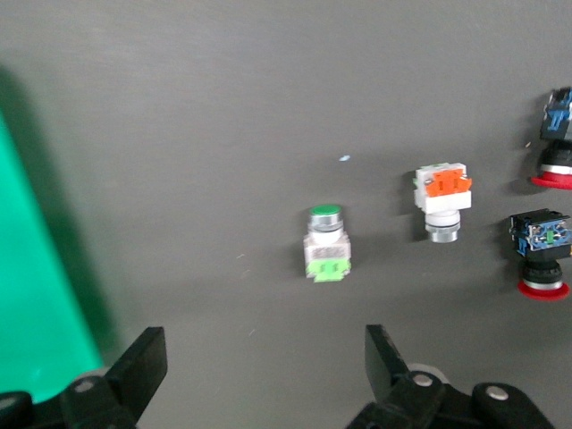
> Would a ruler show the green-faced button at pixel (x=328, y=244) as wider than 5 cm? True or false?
False
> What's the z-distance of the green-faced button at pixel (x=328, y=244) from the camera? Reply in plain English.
The estimated depth of the green-faced button at pixel (x=328, y=244) from the camera is 29.7 cm.
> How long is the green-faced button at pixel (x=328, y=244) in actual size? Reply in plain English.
Judging from the image, the green-faced button at pixel (x=328, y=244) is about 6.8 cm long.
